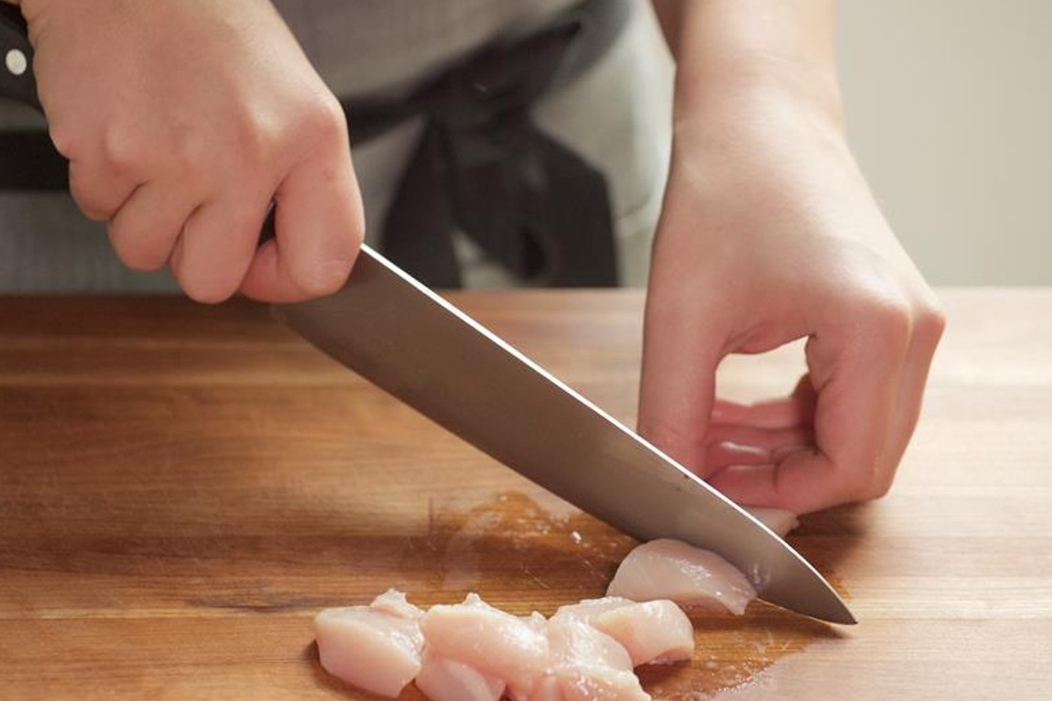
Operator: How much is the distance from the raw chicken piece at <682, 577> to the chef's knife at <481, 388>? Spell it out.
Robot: nine centimetres
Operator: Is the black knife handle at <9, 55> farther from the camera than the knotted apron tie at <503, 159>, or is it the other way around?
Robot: the knotted apron tie
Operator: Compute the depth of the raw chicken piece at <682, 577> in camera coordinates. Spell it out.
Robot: sixty-nine centimetres
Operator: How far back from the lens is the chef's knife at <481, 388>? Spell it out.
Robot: seventy-two centimetres
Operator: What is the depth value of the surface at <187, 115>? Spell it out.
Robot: sixty-nine centimetres
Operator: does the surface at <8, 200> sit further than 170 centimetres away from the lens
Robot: no
